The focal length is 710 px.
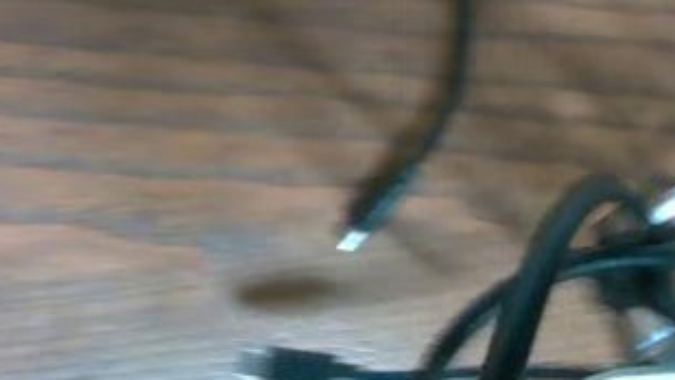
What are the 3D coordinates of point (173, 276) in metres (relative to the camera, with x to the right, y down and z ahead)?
(-0.045, 0.025, 0.213)

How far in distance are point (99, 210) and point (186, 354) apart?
4.7 centimetres

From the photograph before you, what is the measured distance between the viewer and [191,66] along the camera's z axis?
215mm

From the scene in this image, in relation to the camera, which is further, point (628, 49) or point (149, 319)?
point (628, 49)

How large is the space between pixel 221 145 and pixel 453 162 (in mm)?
70

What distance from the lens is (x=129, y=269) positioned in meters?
0.211

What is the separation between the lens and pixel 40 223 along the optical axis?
0.683ft

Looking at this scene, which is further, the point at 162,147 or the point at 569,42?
the point at 569,42

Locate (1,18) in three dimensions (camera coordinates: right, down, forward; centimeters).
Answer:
(-8.6, -4.5, 20.9)

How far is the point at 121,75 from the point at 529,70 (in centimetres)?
12.3

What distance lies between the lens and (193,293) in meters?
0.213

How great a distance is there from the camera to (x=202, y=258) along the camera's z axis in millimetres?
214

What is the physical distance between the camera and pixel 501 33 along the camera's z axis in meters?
0.230

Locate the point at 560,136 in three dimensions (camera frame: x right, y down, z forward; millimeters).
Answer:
(75, -18, 232)

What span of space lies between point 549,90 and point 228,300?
0.122 meters

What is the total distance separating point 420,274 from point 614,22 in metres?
0.111

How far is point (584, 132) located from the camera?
233 mm

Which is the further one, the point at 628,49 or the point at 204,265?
the point at 628,49

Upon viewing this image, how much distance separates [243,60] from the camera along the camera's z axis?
21.7cm

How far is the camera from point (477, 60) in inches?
8.99
